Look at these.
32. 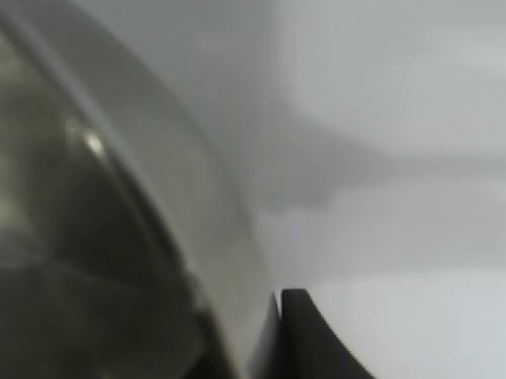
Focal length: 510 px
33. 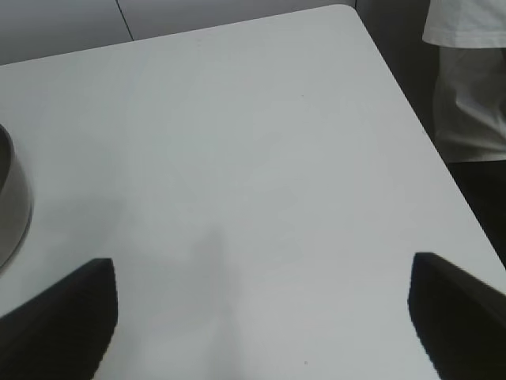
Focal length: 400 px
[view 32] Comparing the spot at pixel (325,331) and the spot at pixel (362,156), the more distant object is the spot at pixel (362,156).
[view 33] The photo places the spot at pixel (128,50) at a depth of 24.7 inches.
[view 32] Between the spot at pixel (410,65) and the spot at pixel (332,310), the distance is 3.8 inches.
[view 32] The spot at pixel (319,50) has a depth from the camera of 7.7 inches.
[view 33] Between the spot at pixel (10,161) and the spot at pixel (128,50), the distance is 11.5 inches.
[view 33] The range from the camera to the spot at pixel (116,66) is 23.6 inches.
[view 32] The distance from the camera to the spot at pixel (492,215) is 7.1 inches.
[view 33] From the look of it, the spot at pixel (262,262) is 14.6 inches from the camera.
